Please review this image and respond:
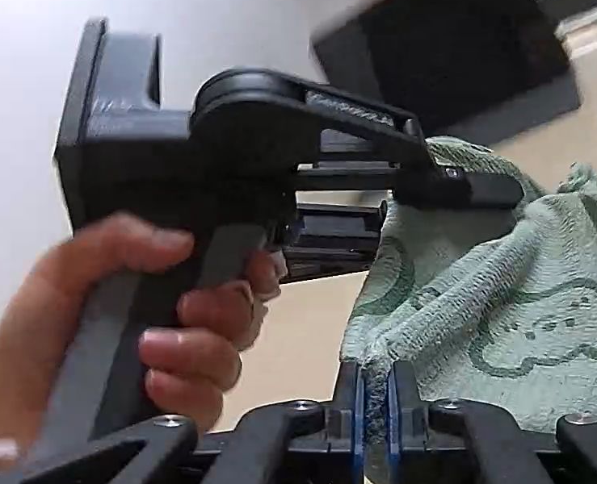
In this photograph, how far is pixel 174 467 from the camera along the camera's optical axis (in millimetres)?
80

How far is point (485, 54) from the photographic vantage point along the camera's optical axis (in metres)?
0.647

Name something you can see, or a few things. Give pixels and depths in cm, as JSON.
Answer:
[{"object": "black tablet", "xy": [450, 43], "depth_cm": 66.4}]

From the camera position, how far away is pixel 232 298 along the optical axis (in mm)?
174

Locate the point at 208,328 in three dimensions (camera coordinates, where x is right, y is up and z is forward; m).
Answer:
(-0.027, -0.025, 0.172)

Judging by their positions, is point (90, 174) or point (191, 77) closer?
point (90, 174)

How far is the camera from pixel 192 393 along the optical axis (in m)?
0.168

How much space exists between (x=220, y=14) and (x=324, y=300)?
16.48 inches

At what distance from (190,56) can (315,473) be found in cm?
66.2

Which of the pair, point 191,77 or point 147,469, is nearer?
point 147,469

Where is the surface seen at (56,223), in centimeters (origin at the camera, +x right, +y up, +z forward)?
(-23.2, 1.6, 53.9)

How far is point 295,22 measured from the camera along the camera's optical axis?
2.692 feet

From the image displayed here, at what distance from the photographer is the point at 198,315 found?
0.170m

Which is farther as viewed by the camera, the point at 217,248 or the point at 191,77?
the point at 191,77

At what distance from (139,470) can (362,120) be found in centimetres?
13.5

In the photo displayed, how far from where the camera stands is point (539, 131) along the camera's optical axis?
532 millimetres

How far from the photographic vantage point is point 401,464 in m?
0.092

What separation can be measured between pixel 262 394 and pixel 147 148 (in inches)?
12.47
